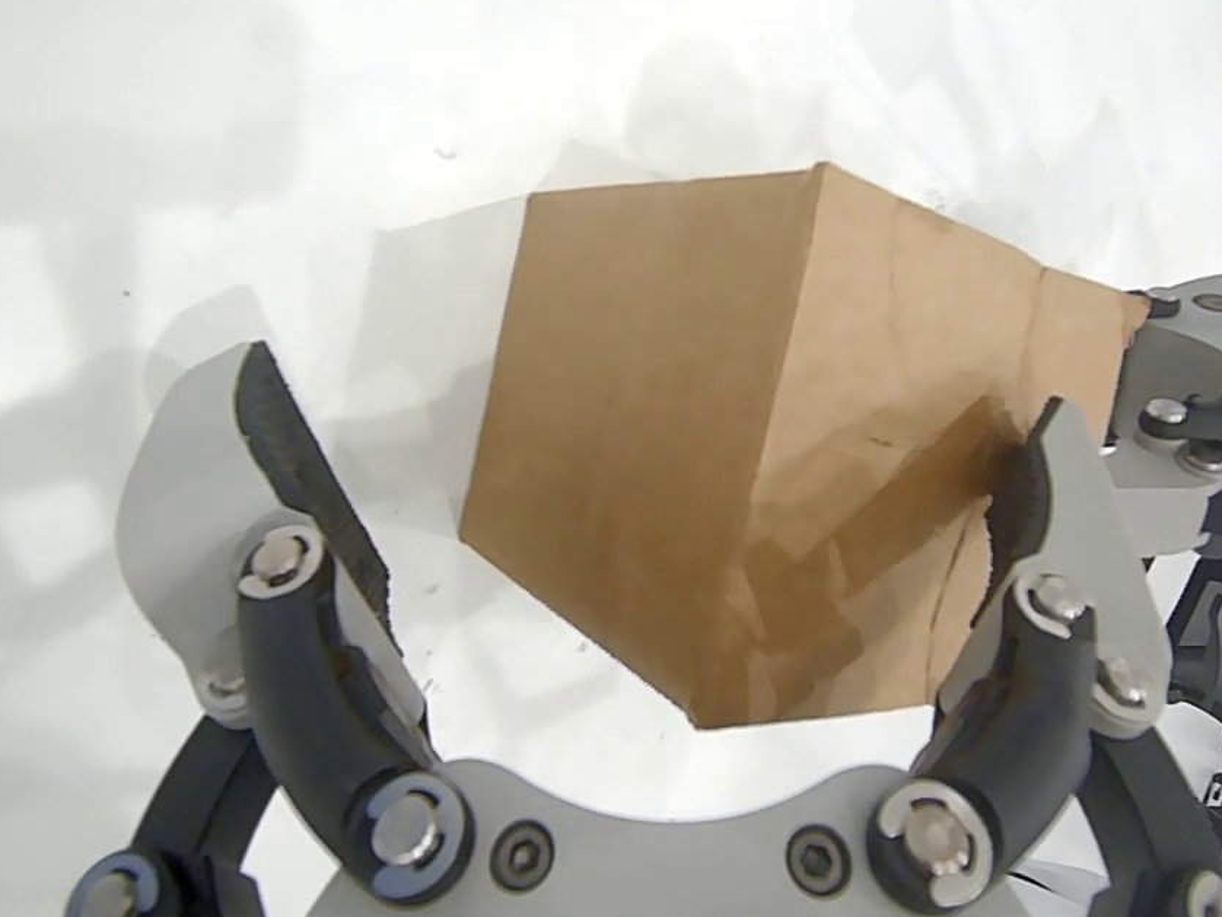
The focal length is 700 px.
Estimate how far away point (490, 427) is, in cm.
15.2
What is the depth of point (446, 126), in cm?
14.0
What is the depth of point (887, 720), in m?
0.30
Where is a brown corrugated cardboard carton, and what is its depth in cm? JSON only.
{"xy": [757, 400], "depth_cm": 9.3}
